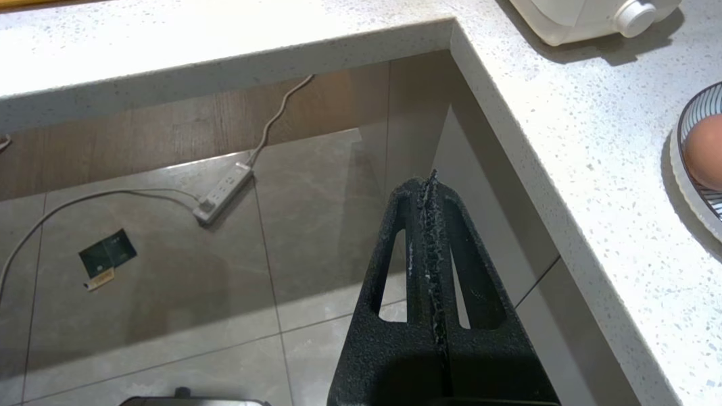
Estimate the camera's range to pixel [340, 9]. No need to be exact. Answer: 423 mm.
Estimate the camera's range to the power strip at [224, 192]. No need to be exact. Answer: 1271 mm.
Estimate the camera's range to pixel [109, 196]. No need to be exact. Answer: 1309 mm.
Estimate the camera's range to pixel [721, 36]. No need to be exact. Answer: 397 mm.
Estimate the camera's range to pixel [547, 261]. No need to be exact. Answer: 387 mm.
